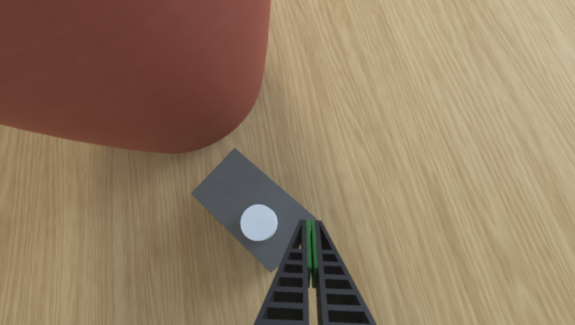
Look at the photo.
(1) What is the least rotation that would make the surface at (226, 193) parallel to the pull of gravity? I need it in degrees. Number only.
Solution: 90
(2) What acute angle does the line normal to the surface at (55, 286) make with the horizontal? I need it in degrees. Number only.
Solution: 90
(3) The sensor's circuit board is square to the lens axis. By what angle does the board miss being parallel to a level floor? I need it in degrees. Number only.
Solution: 17
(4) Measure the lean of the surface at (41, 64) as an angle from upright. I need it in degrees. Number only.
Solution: 5
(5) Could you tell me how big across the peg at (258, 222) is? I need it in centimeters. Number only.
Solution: 2.4
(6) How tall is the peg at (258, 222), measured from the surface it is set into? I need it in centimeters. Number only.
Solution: 1.0
